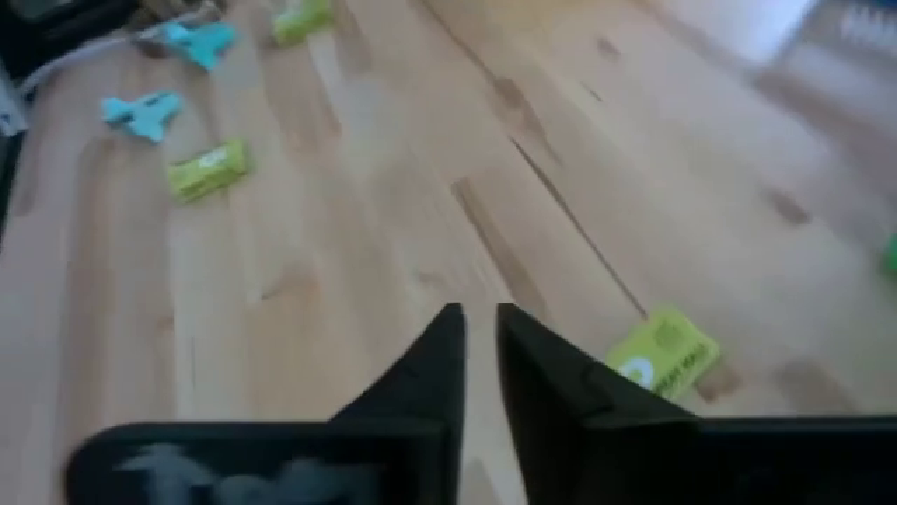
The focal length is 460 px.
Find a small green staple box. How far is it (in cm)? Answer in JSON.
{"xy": [213, 170], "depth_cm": 30.2}
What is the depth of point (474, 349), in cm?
20.7
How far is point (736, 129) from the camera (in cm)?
22.9
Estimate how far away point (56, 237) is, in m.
0.328
